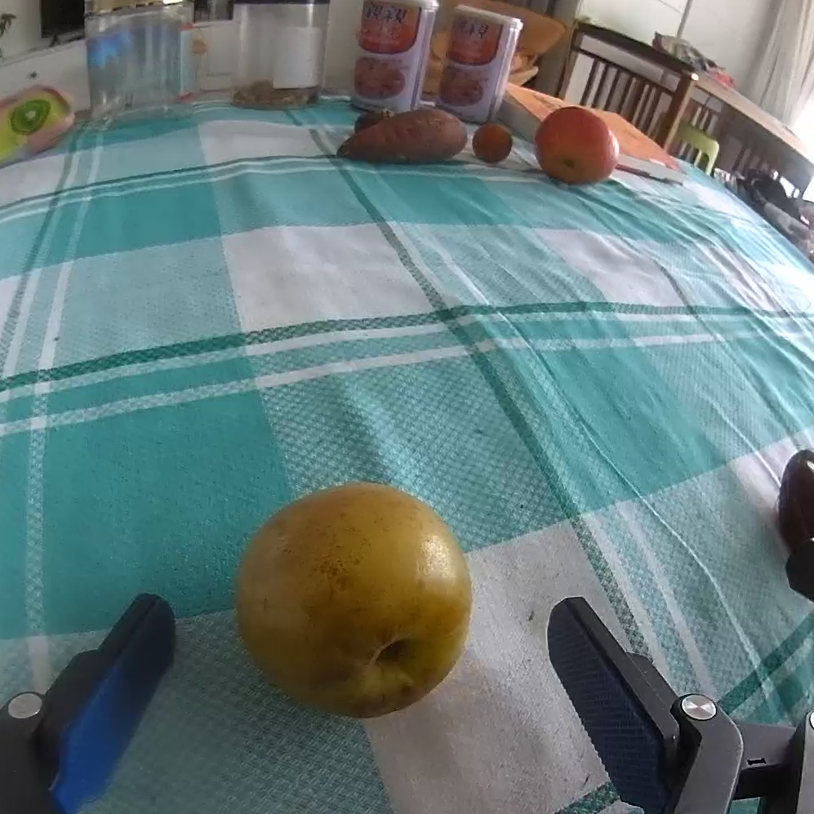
Query: Between the yellow pear at <353, 597> and the checked tablecloth at <331, 289>, what's closest to the camera?
(1) the checked tablecloth
(2) the yellow pear
Result: 2
Query: The yellow pear at <353, 597> width?
(1) 6.8 centimetres
(2) 15.2 centimetres
(3) 4.6 centimetres
(4) 10.2 centimetres
Result: 3
Query: Kindly provide the distance between the yellow pear at <353, 597> and the checked tablecloth at <331, 289>.
(1) 14.9 centimetres
(2) 9.8 centimetres
(3) 34.3 centimetres
(4) 22.6 centimetres
Result: 1
